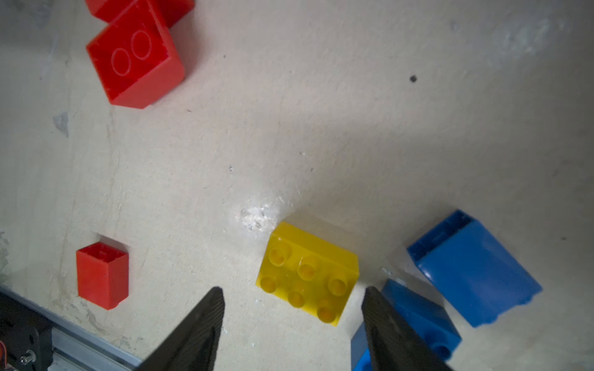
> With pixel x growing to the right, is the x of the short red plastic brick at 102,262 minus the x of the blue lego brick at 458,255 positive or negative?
negative
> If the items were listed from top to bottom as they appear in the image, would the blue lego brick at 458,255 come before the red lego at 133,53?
no
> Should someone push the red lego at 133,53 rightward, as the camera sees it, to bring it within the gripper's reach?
yes
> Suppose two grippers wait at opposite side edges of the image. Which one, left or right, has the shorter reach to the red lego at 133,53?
left
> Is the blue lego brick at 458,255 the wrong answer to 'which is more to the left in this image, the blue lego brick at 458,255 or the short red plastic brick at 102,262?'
yes
